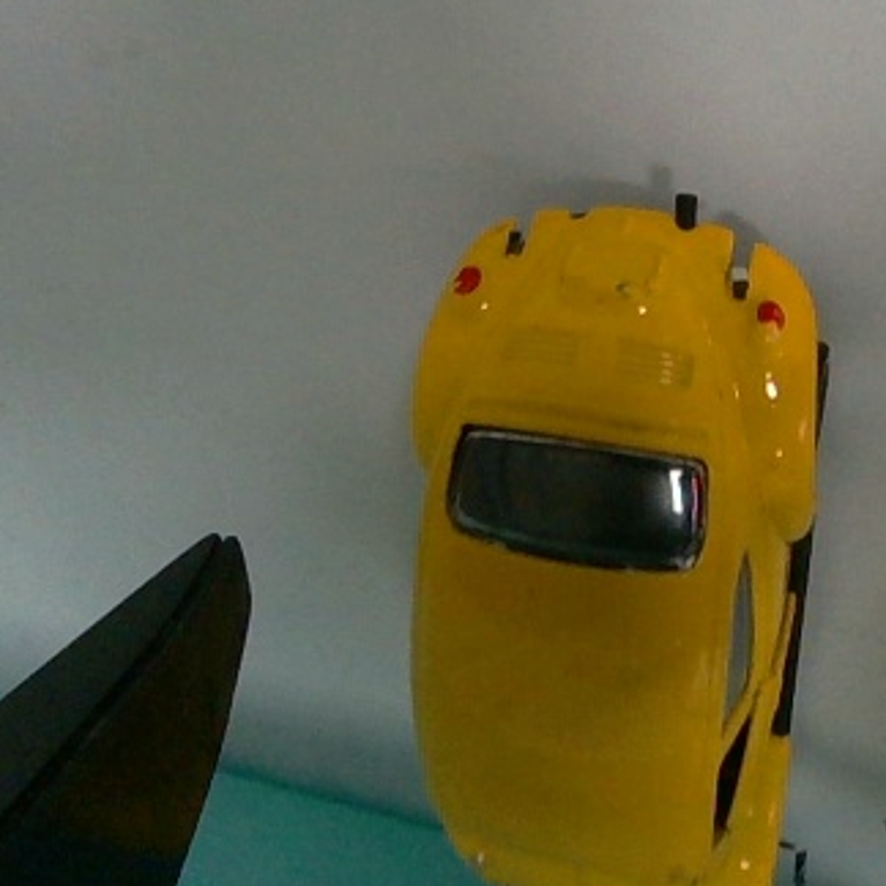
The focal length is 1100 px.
Q: Distance from the end of the fingers to the toy at (611,602), please.
A: Roughly 1.0 centimeters
